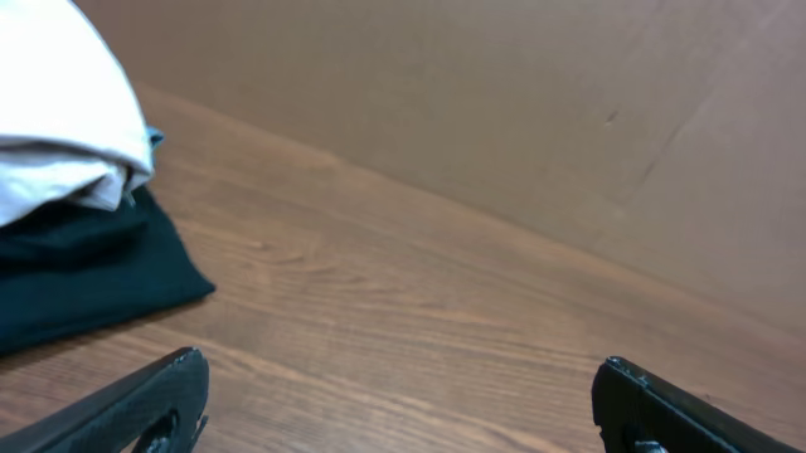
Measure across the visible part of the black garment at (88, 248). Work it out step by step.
True size ~ 7.1 cm
Endpoints: (77, 207), (108, 324)
Size in the image = sqrt((108 - 77)**2 + (324 - 207)**2) = 121 px
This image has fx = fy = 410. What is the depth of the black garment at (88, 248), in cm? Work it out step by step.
Distance = focal length * true size / size in the image = 410 * 7.1 / 121 = 24.1 cm
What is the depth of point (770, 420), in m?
0.463
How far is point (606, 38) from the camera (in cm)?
52.1
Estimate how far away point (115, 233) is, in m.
0.246
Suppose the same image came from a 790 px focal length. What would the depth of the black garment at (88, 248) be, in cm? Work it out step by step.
Distance = focal length * true size / size in the image = 790 * 7.1 / 121 = 46.4 cm
